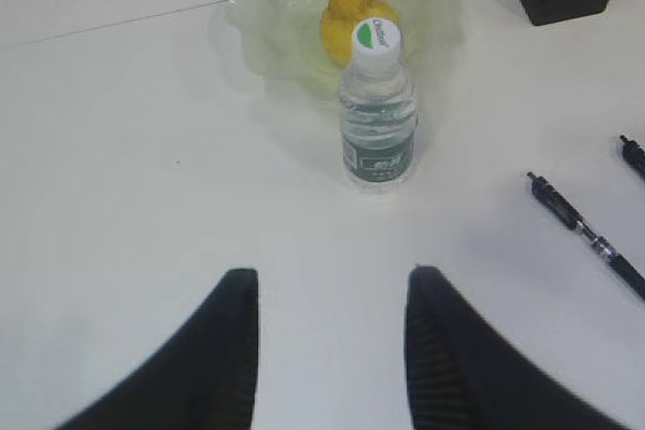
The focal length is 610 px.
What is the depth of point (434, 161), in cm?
53.8
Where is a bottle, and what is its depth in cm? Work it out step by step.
Position in the image: (376, 89)
Edges: (341, 104), (416, 104)
Size in the image = 416 - 341 = 75 px
Physical size ≈ 5.3 cm
Distance = focal length * physical size / size in the image = 610 * 5.3 / 75 = 43.1 cm
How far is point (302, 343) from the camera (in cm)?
46.7
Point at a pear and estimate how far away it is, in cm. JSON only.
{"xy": [351, 5], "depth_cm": 53.9}
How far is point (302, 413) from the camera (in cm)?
44.2
